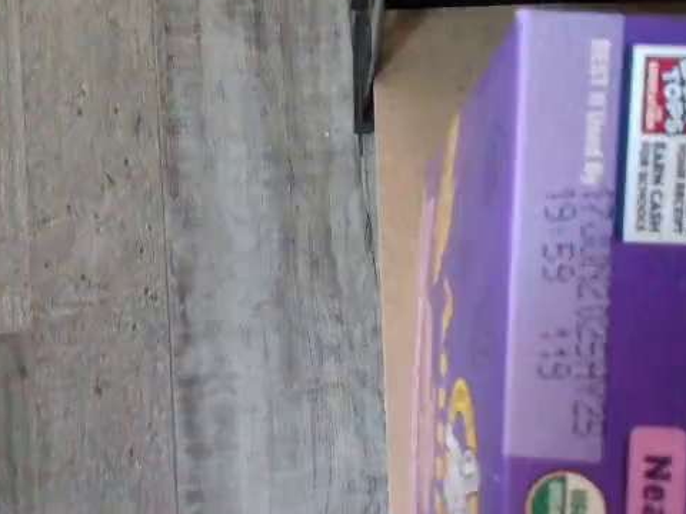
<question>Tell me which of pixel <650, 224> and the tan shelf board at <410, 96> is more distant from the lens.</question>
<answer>The tan shelf board at <410, 96>.</answer>
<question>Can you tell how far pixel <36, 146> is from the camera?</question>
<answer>14.9 in.</answer>
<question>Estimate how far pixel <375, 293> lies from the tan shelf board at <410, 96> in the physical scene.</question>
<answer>4.1 in.</answer>
